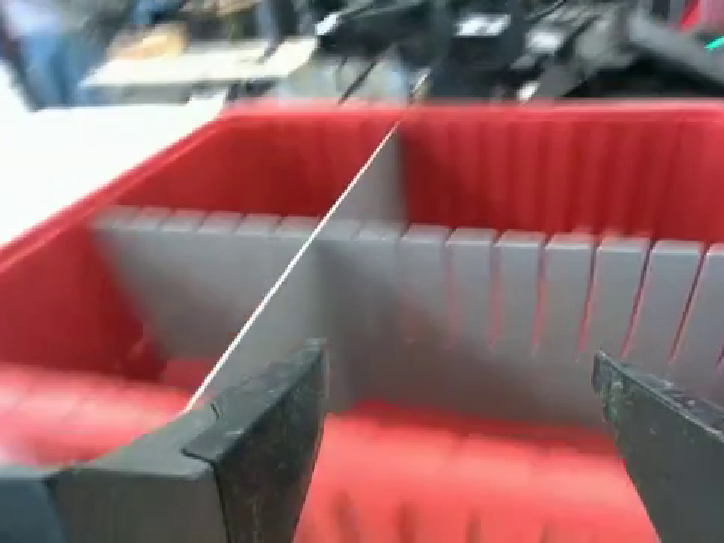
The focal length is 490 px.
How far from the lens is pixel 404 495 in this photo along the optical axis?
0.174m

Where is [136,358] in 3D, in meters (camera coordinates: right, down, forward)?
(-0.203, 0.079, 0.464)

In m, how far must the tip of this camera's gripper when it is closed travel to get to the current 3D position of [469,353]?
0.273

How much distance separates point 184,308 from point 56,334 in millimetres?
92

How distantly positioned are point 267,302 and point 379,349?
12.8 cm

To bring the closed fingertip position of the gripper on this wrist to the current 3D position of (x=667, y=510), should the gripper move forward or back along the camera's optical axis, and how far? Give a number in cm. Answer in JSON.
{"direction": "back", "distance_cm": 3.2}

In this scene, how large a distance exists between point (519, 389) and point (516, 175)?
24.3 cm

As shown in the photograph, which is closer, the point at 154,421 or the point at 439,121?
the point at 154,421

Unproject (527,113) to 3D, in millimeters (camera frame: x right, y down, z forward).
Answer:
(166, -158, 476)

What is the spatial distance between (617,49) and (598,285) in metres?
0.764

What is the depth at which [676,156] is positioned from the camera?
0.449m

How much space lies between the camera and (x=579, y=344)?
1.096 feet

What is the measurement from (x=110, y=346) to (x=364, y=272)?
24.1 centimetres

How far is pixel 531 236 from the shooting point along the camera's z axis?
0.546m

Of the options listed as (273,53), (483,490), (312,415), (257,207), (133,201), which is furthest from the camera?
(273,53)

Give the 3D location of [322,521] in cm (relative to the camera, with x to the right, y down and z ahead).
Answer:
(-1.8, 11.6, 22.8)

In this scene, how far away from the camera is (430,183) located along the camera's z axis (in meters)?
0.551

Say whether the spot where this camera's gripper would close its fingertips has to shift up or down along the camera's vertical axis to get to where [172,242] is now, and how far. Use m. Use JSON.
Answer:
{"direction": "up", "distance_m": 0.043}

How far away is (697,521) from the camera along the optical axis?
0.224 ft

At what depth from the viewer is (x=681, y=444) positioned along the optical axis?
0.234ft

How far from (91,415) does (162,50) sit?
2827 millimetres

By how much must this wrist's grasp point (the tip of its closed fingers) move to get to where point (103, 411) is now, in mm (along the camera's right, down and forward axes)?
(-131, 39, 110)

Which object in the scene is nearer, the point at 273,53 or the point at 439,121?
the point at 439,121

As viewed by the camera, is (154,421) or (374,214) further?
(374,214)

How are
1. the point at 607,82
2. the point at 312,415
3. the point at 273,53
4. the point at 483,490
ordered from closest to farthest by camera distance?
the point at 312,415, the point at 483,490, the point at 607,82, the point at 273,53

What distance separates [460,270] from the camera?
32.8 centimetres

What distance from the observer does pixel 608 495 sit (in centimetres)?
15.0
